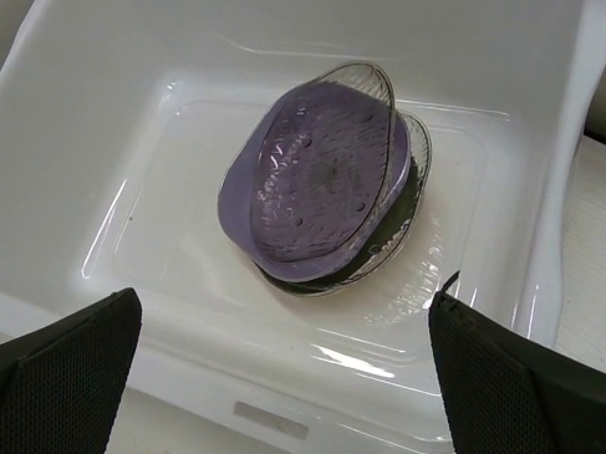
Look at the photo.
**distance camera pixel <479, 421>
Report lengths in cm. Round it. Answer in JSON.**
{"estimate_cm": 10}

**From the viewpoint of this shot, is pixel <400, 343> under 50 centimeters away? Answer in JSON.**
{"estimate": true}

**So how far away from us is pixel <487, 434> in this picture? Report lengths in cm. Round it. Answer in JSON.**
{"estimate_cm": 10}

